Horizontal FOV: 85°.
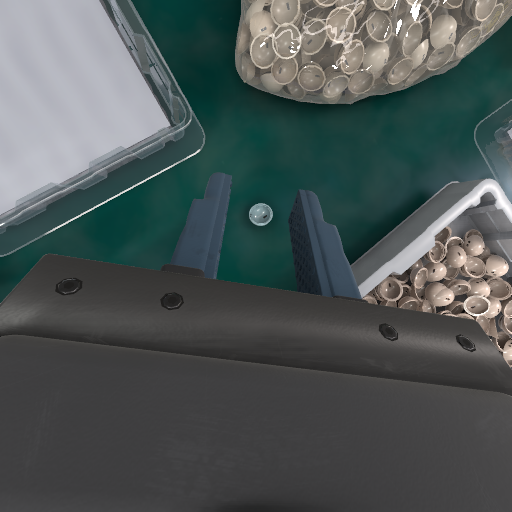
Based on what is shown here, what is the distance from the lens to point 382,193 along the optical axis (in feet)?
0.67

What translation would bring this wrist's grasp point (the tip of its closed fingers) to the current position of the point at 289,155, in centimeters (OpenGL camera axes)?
(2.0, 3.9, -4.4)

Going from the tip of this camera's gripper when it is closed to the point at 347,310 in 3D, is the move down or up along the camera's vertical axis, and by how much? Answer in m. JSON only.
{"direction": "down", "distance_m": 0.044}

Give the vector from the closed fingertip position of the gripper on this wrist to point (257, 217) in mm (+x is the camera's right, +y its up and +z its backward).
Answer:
(-2, -4, -44)

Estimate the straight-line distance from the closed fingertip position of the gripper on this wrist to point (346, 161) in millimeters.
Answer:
87

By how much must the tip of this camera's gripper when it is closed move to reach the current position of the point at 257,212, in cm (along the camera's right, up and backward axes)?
(-0.2, -0.1, -4.3)

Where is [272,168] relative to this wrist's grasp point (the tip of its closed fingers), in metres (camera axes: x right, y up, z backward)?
(0.008, 0.030, -0.044)

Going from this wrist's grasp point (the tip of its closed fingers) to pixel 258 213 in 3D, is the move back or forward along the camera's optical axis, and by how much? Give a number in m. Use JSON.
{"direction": "forward", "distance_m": 0.043}

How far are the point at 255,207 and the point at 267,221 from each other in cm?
1.3

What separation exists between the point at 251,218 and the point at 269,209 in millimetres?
14

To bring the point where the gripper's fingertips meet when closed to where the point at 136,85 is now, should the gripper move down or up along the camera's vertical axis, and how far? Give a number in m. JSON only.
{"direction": "up", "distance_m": 0.069}

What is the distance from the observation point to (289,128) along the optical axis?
0.19m

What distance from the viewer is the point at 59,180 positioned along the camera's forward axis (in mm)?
162

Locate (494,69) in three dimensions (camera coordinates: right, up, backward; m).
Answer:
(0.177, 0.139, -0.208)

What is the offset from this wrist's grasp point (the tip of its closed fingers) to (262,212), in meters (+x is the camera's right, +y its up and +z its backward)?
(0.001, -0.001, -0.043)

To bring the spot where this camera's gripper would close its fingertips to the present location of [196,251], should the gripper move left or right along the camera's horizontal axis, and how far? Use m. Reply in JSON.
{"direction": "left", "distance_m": 0.022}

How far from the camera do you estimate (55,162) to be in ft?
0.53

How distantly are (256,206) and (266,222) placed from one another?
0.01 meters

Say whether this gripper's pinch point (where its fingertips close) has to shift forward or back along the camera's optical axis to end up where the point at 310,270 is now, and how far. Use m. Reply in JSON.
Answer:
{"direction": "back", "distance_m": 0.046}

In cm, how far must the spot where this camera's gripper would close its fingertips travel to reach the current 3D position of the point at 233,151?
5.9
